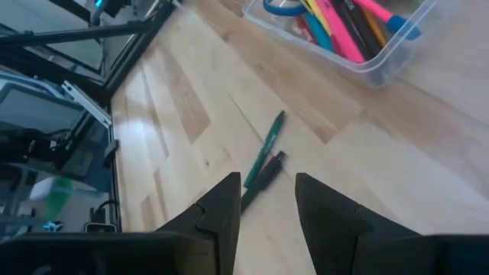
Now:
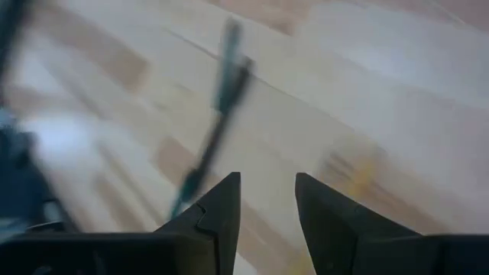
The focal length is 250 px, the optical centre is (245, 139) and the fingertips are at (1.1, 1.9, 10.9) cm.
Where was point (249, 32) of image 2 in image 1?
[291, 129]
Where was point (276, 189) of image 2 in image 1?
out of view
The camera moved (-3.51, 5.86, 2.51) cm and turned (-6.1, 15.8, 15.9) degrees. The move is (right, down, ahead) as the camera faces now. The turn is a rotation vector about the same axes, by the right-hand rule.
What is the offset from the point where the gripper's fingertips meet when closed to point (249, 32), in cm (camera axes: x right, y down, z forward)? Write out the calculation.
Same point in image 1: (291, 129)
Lens distortion: small
Corrected for the turn = (291, 129) rotated by (6.1, -15.8, -15.9) degrees = (214, 100)
Parallax in y = 100 - 32 = 68 px
Pixels from centre = 100 - 139 = -39 px
Depth = (focal length * move down - pixels from centre * move ahead) / parallax = (250 * 5.86 - (-39) * 2.51) / 68 = (1465 - (-97.89)) / 68 = 1562.89 / 68 = 23.0 cm
Right of the camera = (x - centre x) * depth / focal length = (249 - 245) * 23.0 / 250 = 0.4 cm
Down from the camera = (y - centre y) * depth / focal length = (32 - 139) * 23.0 / 250 = -9.8 cm
Offset = (right, down, depth) - fingertips = (0.4, -9.8, 23.0) - (1.1, 1.9, 10.9) = (-0.7, -11.7, 12.1) cm
Between the fingers? no
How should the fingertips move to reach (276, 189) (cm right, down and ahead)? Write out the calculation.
Same point in image 1: out of view, so can't triangulate
Depth by eye: about 20.1 cm
Right of the camera = (x - centre x) * depth / focal length = (276 - 245) * 20.1 / 250 = 2.5 cm
Down from the camera = (y - centre y) * depth / focal length = (189 - 139) * 20.1 / 250 = 4.0 cm
Offset = (right, down, depth) - fingertips = (2.5, 4.0, 20.1) - (1.1, 1.9, 10.9) = (1.4, 2.1, 9.2) cm
Between the fingers? no
